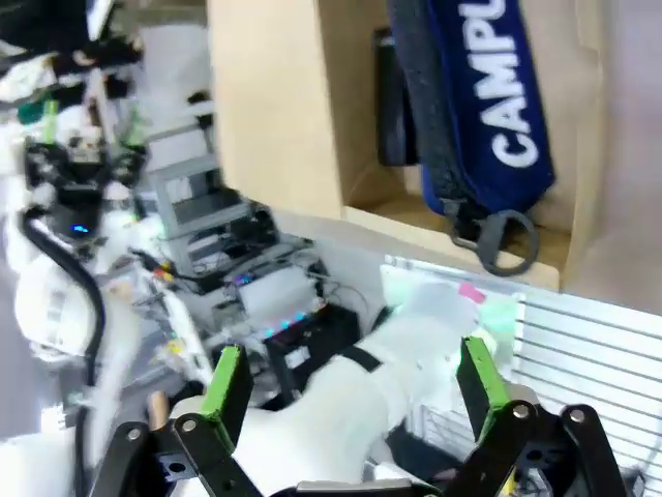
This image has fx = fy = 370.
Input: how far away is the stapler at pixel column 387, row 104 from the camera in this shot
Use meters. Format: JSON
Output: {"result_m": 0.272}
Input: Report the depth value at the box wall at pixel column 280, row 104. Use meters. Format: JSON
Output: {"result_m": 0.306}
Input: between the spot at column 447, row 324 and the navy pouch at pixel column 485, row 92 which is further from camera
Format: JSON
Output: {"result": "spot at column 447, row 324"}
